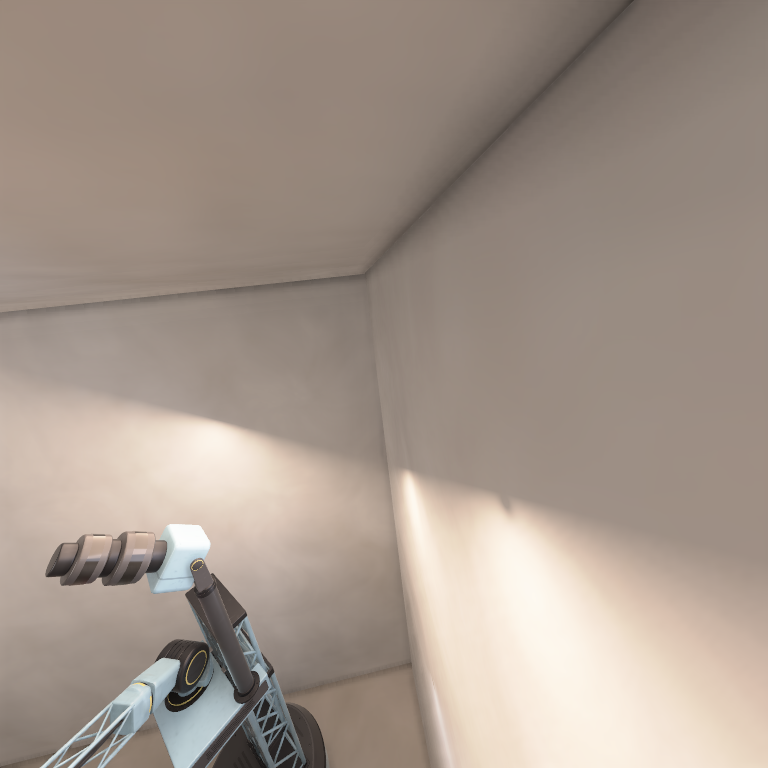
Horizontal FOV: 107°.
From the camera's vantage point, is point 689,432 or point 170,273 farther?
point 170,273

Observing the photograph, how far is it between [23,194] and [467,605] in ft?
1.91

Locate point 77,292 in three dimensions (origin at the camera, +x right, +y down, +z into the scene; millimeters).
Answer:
(-778, -232, 718)

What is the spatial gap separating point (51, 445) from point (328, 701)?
220.1 centimetres

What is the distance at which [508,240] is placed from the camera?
17.8cm

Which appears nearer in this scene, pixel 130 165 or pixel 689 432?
pixel 689 432

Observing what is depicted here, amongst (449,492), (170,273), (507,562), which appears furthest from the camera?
(170,273)

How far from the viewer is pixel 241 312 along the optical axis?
3.875ft

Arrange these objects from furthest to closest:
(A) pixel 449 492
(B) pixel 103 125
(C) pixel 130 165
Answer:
(A) pixel 449 492
(C) pixel 130 165
(B) pixel 103 125

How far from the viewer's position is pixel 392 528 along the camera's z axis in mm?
1627

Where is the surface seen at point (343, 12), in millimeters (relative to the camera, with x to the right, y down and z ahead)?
(-12, -113, 86)

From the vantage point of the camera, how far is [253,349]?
1.23 metres

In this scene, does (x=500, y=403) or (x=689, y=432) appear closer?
(x=689, y=432)

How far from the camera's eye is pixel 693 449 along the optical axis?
9.5cm

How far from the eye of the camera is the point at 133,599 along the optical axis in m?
1.52

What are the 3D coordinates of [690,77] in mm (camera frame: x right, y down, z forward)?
(89, -89, 82)

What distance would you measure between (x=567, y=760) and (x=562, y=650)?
0.09 m

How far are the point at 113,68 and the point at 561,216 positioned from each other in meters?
0.18

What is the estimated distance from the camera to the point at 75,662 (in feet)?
5.20

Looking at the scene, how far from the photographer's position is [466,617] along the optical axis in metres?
0.40

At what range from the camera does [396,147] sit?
171 mm

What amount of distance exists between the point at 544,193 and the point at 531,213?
0.039ft

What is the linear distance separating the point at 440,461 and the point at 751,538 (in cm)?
34.2
